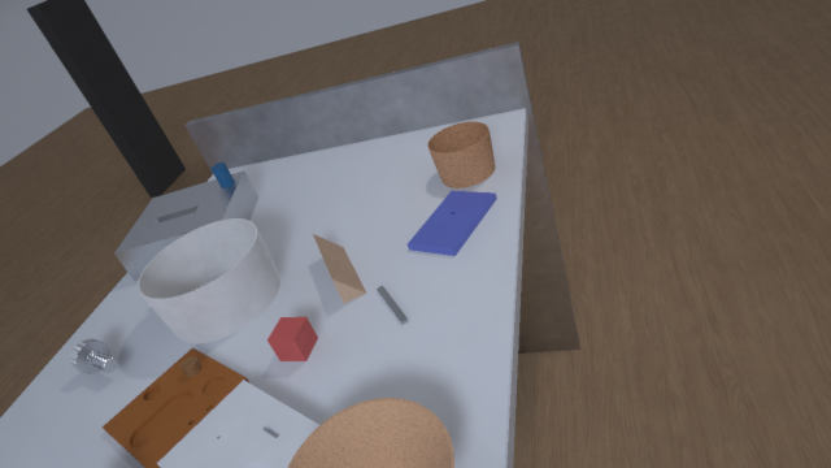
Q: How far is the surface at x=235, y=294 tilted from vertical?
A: 3°.
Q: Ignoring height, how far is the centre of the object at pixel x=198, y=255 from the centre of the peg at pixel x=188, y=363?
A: 15 centimetres.
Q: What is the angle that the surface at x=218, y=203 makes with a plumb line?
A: 90°.
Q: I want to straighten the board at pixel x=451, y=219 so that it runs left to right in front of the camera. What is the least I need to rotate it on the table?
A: 58°.
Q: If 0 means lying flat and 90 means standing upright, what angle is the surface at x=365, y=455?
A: 49°.
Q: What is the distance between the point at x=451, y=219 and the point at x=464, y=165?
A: 11 centimetres.
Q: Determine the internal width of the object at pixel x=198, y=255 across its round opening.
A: 18 centimetres.
